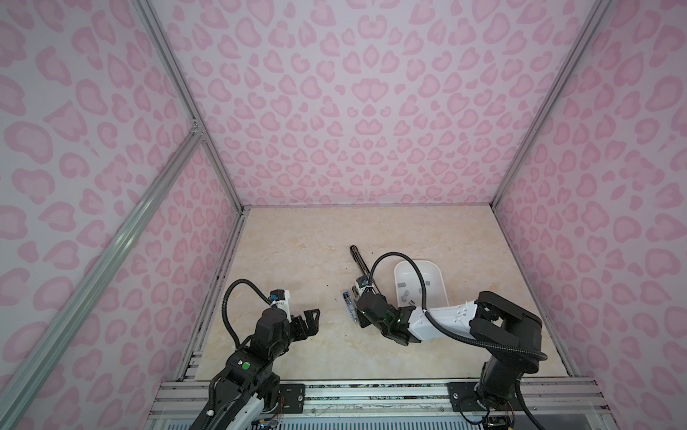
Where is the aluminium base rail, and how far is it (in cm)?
(552, 401), 74.4 cm
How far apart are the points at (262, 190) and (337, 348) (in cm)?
75.0
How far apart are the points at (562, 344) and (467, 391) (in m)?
0.40
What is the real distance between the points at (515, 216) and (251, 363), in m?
1.12
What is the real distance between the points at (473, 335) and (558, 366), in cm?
57.0
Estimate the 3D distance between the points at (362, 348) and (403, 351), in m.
0.13
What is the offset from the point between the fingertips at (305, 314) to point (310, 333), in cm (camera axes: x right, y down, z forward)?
2.8, 2.3, -9.1
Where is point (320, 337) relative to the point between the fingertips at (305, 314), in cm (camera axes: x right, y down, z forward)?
3.8, 8.8, 4.6
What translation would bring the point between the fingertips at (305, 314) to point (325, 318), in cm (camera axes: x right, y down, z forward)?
5.2, 4.3, 8.9
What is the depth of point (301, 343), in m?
0.85
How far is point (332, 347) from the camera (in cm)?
84.4
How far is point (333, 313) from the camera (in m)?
0.91
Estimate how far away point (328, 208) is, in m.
1.23
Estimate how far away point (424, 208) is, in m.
1.23
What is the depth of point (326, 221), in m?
1.18
